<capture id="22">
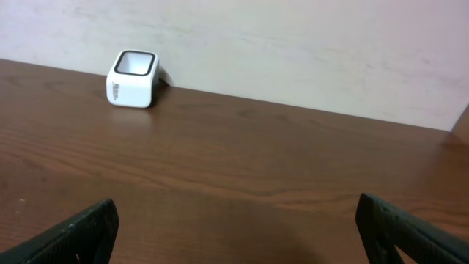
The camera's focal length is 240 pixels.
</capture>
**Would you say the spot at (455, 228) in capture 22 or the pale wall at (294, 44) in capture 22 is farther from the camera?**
the pale wall at (294, 44) in capture 22

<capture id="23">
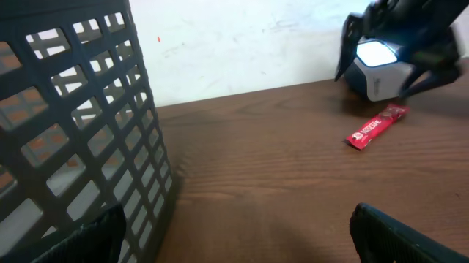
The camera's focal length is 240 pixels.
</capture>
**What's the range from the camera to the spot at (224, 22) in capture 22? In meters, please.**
0.54m

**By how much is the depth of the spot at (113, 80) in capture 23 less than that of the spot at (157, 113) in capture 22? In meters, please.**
0.30m

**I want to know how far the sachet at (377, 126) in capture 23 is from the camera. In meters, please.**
0.38m

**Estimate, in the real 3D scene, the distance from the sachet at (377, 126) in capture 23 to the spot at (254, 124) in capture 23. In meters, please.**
0.21m

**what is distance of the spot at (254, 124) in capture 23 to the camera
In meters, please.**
0.46m

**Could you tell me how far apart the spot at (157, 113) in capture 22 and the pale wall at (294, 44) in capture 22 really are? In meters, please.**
0.35m

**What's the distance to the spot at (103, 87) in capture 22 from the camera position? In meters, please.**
0.55m

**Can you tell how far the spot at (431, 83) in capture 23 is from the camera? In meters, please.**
0.28m

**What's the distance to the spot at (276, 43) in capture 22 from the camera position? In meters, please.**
0.55m

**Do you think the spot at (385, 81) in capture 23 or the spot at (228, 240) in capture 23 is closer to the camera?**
the spot at (228, 240) in capture 23

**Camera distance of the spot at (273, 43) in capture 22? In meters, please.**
0.55m

